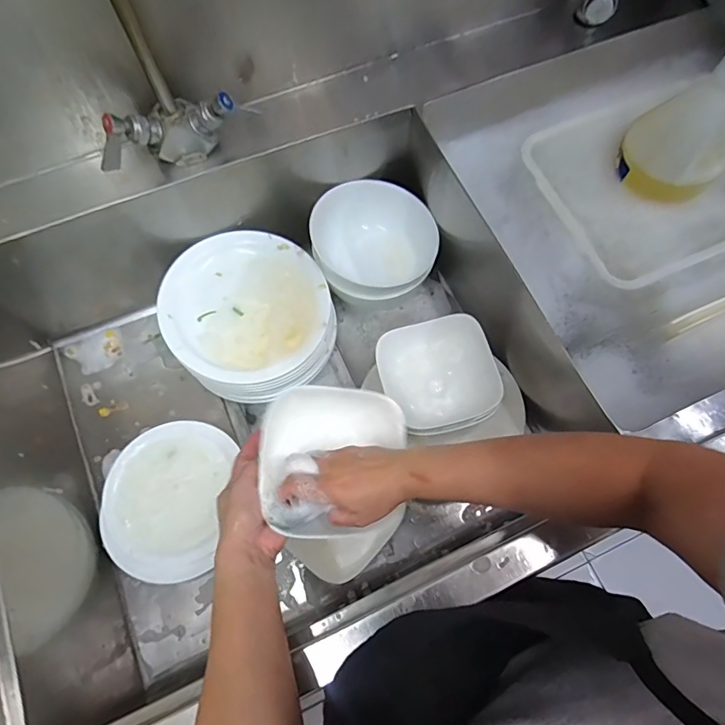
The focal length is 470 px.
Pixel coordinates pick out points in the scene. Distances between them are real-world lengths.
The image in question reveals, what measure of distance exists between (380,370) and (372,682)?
39.4 centimetres

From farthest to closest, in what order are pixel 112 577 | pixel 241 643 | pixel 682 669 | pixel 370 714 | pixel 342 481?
pixel 112 577 → pixel 342 481 → pixel 241 643 → pixel 370 714 → pixel 682 669

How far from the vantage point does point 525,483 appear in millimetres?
360

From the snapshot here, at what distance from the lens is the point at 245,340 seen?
677 mm

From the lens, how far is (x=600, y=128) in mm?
772

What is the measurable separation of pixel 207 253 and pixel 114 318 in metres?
0.21

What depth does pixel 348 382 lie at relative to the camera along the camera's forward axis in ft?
2.40

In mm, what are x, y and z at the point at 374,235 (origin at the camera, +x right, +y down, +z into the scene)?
(21, -192, 757)

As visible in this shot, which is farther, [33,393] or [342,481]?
[33,393]

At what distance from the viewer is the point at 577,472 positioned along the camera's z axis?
333mm

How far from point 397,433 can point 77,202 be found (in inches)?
19.80

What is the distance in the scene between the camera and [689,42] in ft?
2.45

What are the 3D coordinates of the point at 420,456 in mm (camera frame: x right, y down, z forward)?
(53, 86, 417)

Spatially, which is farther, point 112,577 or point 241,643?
point 112,577

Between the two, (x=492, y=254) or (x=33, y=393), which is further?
(x=33, y=393)

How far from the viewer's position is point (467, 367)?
632mm

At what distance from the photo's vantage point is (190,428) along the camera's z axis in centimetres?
66.2

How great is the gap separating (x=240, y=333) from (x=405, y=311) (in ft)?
0.84

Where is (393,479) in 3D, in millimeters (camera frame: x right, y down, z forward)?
(28, 107, 417)

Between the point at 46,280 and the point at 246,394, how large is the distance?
36.2cm

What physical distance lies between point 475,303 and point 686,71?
48.7 centimetres

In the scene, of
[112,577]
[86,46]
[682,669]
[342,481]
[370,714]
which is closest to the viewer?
[682,669]

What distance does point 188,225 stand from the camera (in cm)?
70.0
